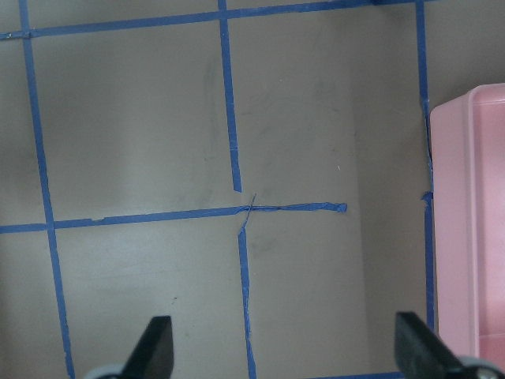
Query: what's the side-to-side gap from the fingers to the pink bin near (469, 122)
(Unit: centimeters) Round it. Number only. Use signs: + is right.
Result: +20
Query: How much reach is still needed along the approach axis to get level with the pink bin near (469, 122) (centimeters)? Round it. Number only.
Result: 20
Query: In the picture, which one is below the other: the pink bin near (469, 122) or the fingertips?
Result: the fingertips
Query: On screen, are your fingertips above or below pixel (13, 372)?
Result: above
